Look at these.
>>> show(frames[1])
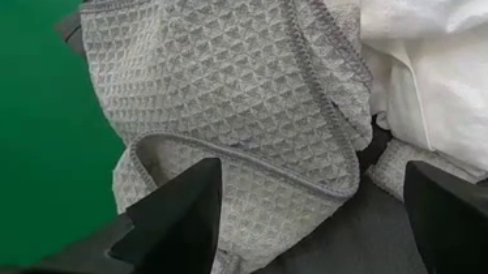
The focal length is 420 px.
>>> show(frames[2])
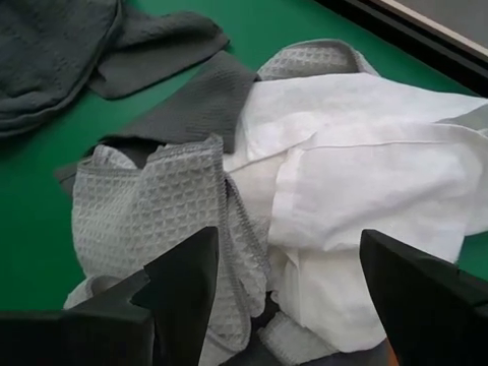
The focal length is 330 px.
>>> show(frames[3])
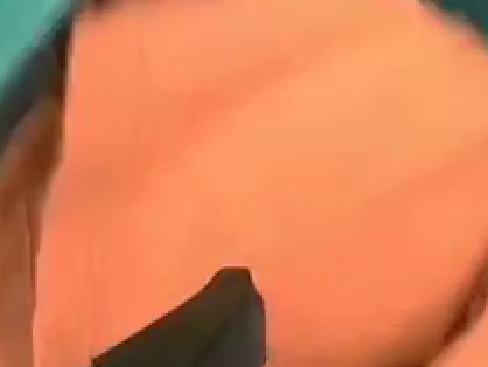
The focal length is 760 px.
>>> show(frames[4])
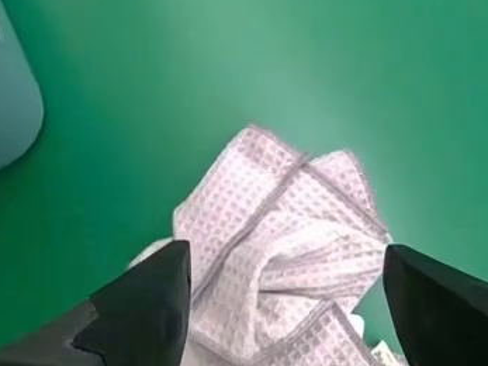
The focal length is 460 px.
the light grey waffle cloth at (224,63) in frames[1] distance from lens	18 centimetres
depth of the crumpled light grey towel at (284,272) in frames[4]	29 centimetres
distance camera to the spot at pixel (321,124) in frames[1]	18 centimetres
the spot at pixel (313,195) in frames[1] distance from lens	19 centimetres
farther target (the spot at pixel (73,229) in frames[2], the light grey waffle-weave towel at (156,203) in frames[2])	the spot at pixel (73,229) in frames[2]
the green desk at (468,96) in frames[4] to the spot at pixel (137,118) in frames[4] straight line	25 centimetres
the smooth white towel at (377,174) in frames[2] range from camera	19 centimetres
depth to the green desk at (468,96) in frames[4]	35 centimetres
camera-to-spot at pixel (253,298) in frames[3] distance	9 centimetres
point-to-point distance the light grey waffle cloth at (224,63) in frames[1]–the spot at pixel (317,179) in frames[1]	7 centimetres
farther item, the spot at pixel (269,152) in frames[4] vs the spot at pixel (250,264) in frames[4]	the spot at pixel (269,152) in frames[4]
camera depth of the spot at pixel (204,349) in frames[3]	8 centimetres
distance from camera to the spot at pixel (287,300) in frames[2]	20 centimetres
